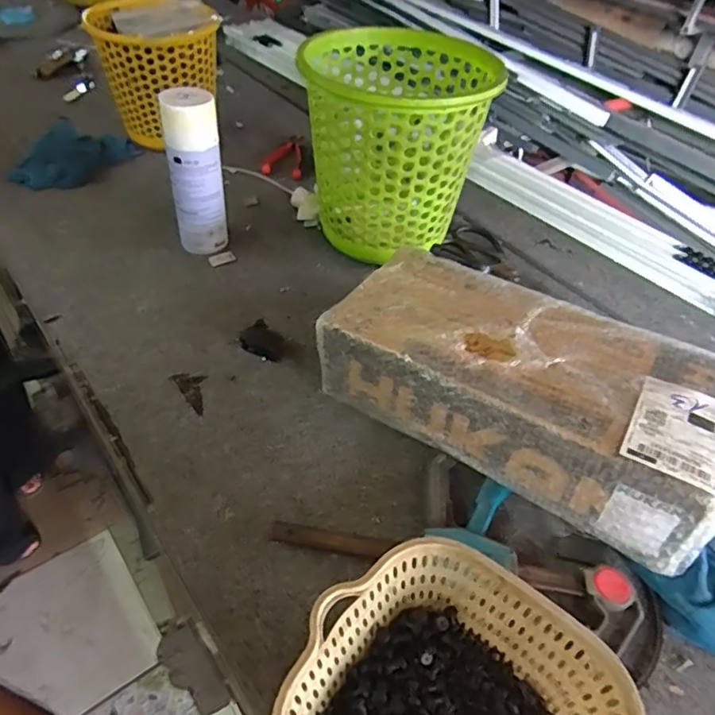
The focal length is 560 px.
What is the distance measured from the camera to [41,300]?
70.2 cm

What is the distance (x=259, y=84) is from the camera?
126.7cm

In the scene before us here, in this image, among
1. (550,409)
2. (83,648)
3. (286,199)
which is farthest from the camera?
(83,648)

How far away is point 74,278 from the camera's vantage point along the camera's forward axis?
29.93 inches

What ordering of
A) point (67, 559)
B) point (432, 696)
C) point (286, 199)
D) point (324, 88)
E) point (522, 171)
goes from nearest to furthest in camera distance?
point (432, 696) < point (324, 88) < point (286, 199) < point (522, 171) < point (67, 559)

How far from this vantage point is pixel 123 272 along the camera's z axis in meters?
0.775

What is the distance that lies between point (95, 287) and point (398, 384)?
0.459 meters

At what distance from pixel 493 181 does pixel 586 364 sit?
59.1cm

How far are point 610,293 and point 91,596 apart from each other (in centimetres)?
153.5

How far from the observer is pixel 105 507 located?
1.782 metres

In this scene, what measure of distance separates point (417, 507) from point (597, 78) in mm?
2300

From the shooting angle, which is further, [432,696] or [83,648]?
[83,648]

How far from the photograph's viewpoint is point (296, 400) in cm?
62.2

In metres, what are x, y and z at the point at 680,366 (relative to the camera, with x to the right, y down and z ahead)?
(0.291, 0.008, 0.509)

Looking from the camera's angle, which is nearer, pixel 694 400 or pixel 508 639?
pixel 508 639

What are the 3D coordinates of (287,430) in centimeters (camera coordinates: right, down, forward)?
(-7.4, 7.7, 59.3)

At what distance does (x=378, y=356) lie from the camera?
1.734ft

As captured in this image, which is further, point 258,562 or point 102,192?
point 102,192

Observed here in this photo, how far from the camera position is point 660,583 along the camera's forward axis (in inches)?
18.84

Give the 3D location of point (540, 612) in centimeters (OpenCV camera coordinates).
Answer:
(12.8, 17.8, 39.4)

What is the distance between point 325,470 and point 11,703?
0.338 m

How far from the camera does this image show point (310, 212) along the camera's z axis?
2.875 feet

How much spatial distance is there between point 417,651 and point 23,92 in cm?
141.8
